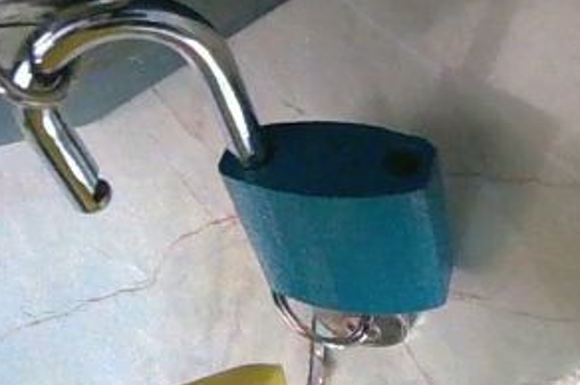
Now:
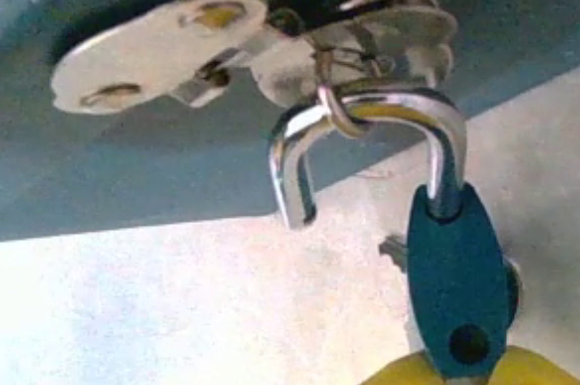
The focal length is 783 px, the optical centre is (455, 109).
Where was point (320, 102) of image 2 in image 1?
moved
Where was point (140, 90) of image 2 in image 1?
out of view
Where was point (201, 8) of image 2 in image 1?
out of view
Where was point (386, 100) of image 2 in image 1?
moved
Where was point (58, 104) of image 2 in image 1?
out of view
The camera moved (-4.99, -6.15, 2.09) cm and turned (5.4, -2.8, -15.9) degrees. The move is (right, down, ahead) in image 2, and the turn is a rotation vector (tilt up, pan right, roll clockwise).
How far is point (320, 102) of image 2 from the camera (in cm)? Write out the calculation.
Same point in image 1: it moved, so can't triangulate
Depth ~ 7.9 cm
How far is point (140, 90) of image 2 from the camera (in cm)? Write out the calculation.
Same point in image 1: out of view, so can't triangulate
Depth ~ 6.4 cm
